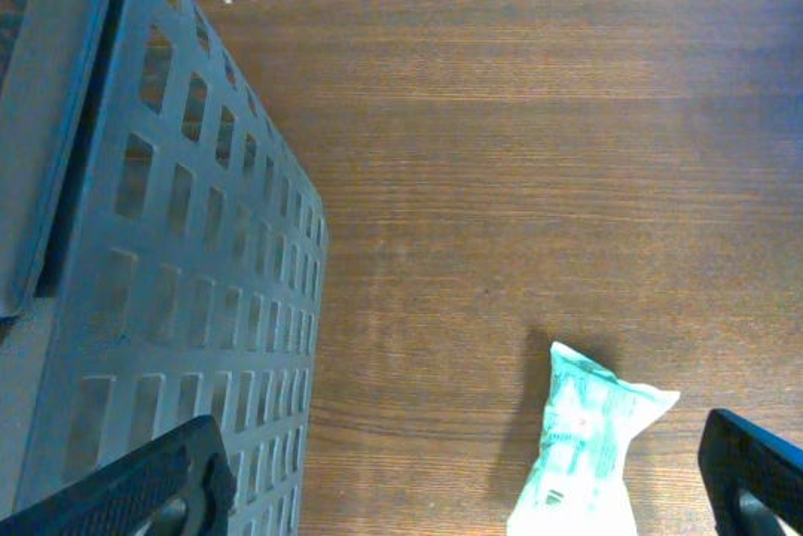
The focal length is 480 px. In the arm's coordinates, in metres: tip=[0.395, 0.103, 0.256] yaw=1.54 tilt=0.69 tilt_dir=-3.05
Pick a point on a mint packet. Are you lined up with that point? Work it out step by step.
Mint packet: pixel (601, 408)
Going straight down, the gripper lands at: (501, 398)
Error right in the image ~ 0.065 m
Error up in the image ~ -0.005 m
Image right, in the arm's axes = (cos(yaw), sin(yaw)) = (cos(1.54), sin(1.54)) = (0.031, 1.000)
Image up, in the arm's axes = (-sin(yaw), cos(yaw)) = (-1.000, 0.031)
Move = error right * image right + error up * image up = 0.065 * (0.031, 1.000) + (-0.005) * (-1.000, 0.031) = (0.007, 0.065) m
New position = tip + move = (0.395, 0.103) + (0.007, 0.065) = (0.402, 0.168) m
Length of the move = sqrt(0.007**2 + 0.065**2) = 0.065 m
Lined up (within 0.02 m)? 0.065 >= 0.02, so no
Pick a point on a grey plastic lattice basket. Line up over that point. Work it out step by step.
Grey plastic lattice basket: pixel (194, 274)
Going straight down, the gripper lands at: (501, 398)
Error right in the image ~ -0.109 m
Error up in the image ~ 0.050 m
Image right, in the arm's axes = (cos(yaw), sin(yaw)) = (cos(1.54), sin(1.54)) = (0.031, 1.000)
Image up, in the arm's axes = (-sin(yaw), cos(yaw)) = (-1.000, 0.031)
Move = error right * image right + error up * image up = -0.109 * (0.031, 1.000) + 0.050 * (-1.000, 0.031) = (-0.053, -0.107) m
New position = tip + move = (0.395, 0.103) + (-0.053, -0.107) = (0.342, -0.004) m
Length of the move = sqrt((-0.053)**2 + (-0.107)**2) = 0.119 m
Already lined up (within 0.02 m)? 0.119 >= 0.02, so no
